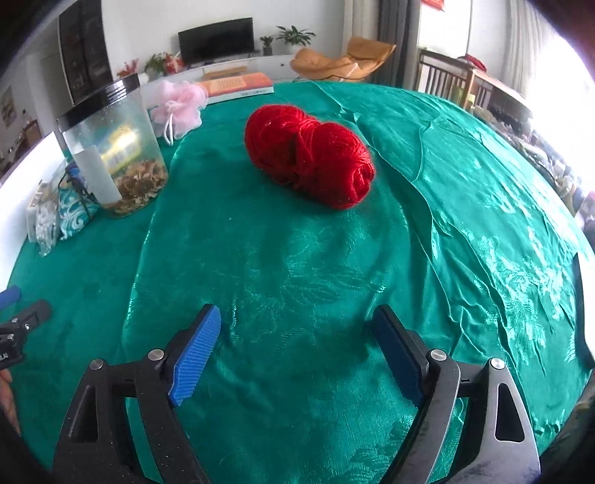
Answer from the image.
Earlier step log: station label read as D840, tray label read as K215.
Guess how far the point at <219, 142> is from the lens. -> approx. 23.9 cm
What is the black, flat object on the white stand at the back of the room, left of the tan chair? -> It is a television.
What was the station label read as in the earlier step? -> The station label was read as D840.
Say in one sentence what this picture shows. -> A gripper's open jaws are held over a green-covered table with a bundle of red yarn and several other household items on it.
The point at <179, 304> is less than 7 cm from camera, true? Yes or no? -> no
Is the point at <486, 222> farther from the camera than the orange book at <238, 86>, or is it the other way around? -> the orange book at <238, 86>
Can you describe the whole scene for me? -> A table covered with a shiny green cloth stands in a bright living room, with a bundle of red yarn and a clear container with a dark lid among the things on it. Black gripper jaws with blue pads reach in from the bottom of the view. A television, some plants and a tan chair can be seen in the background.
